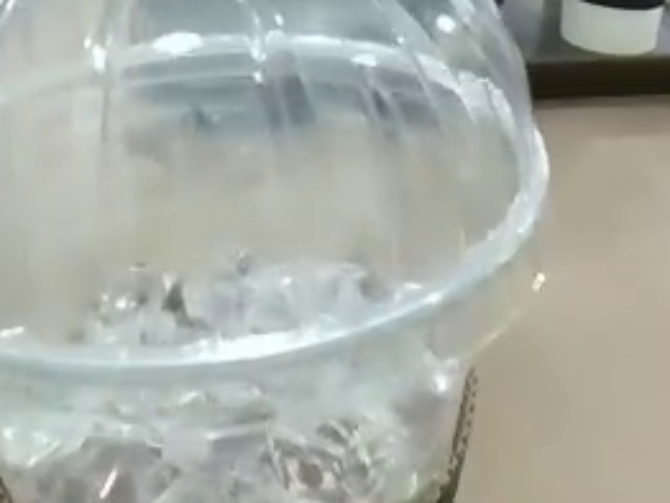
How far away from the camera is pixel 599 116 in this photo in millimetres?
487

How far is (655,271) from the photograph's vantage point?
357mm

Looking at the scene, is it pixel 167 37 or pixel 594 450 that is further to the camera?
pixel 594 450

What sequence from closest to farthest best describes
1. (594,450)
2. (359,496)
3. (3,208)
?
(3,208)
(359,496)
(594,450)

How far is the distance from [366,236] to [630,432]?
0.692 feet

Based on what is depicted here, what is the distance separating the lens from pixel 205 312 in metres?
0.095

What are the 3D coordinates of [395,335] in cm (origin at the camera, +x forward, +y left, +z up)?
(9.5, -0.6, -0.9)

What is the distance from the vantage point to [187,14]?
0.096 meters

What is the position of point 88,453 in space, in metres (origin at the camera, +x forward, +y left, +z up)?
(0.109, 0.030, -0.025)

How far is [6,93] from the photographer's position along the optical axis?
94mm

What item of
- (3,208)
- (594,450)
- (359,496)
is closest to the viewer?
(3,208)

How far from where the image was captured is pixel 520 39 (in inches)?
22.71

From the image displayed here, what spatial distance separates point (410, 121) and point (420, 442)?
46 millimetres

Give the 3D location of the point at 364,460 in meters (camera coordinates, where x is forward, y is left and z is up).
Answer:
(0.116, -0.004, -0.027)

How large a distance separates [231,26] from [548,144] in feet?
1.248

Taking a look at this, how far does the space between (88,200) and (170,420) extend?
2.5 cm

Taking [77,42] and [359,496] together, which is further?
[359,496]

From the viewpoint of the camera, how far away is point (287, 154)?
0.320ft

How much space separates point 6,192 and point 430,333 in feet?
0.155

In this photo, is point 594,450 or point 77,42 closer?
point 77,42

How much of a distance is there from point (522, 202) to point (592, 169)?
34.1 centimetres

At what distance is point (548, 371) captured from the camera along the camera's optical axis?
0.307 m

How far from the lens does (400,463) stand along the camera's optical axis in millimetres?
121
